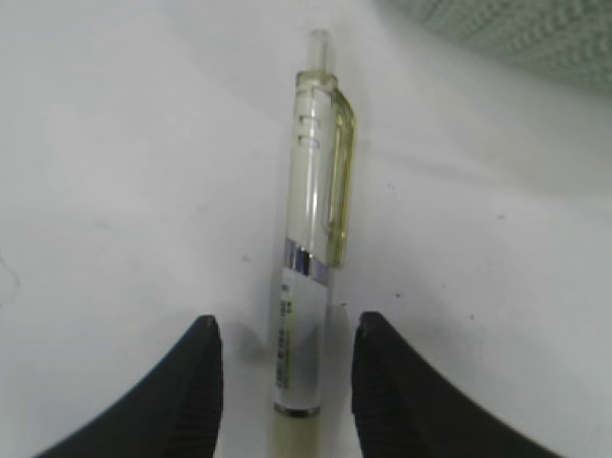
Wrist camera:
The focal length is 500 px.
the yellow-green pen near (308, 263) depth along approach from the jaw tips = 0.7 centimeters
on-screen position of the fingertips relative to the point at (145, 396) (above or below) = Above
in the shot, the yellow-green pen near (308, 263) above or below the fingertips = Above
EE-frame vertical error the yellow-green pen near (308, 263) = Up: 1.3 centimeters
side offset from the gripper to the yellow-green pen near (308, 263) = Right: 0.6 centimeters
